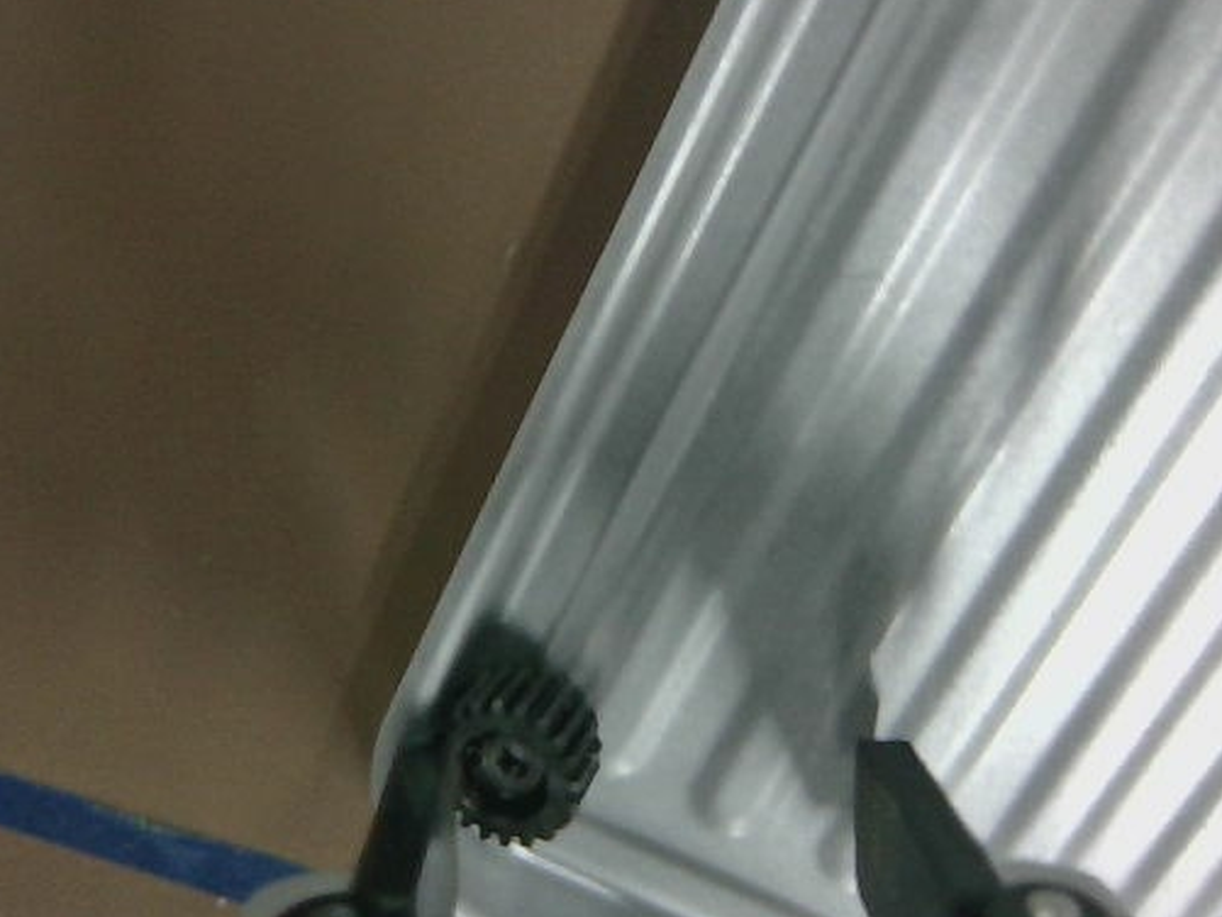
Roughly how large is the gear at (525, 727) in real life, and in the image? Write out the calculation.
Physical span ≈ 2.3 cm
Endpoints: (525, 664), (525, 842)
Span in the image = 842 - 664 = 178 px
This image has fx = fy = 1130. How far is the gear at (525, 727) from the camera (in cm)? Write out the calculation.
Distance = focal length · physical span / span in the image = 1130 · 2.3 / 178 = 14.6 cm
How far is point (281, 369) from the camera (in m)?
0.15
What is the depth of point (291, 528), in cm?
15.8
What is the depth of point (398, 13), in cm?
13.7
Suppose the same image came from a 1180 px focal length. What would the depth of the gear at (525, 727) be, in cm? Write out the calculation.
Distance = focal length · physical span / span in the image = 1180 · 2.3 / 178 = 15.2 cm
